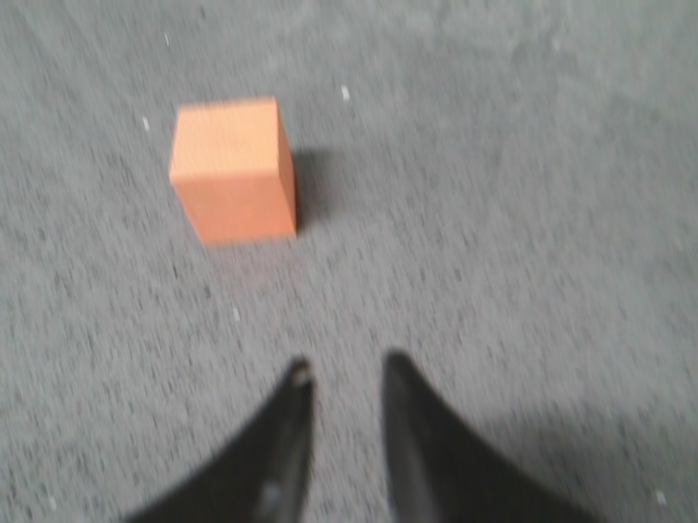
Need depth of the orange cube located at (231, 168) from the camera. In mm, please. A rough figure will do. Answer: 293
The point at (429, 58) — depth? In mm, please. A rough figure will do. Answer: 433
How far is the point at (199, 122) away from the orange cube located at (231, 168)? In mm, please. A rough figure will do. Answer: 46
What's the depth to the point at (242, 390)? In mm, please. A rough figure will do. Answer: 284
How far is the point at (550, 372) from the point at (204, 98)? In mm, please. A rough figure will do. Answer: 319
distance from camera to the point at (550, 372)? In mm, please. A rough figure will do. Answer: 277
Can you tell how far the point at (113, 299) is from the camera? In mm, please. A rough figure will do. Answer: 323
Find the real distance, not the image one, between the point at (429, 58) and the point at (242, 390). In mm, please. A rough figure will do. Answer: 298
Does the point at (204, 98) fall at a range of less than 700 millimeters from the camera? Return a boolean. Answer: True
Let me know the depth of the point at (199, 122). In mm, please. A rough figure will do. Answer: 317
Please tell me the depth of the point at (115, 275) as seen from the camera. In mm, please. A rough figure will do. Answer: 334
